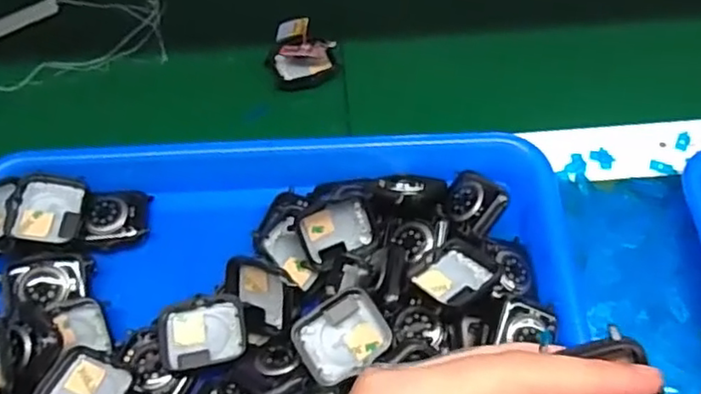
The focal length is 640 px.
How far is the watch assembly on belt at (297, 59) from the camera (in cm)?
45.1
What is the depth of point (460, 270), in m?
0.329
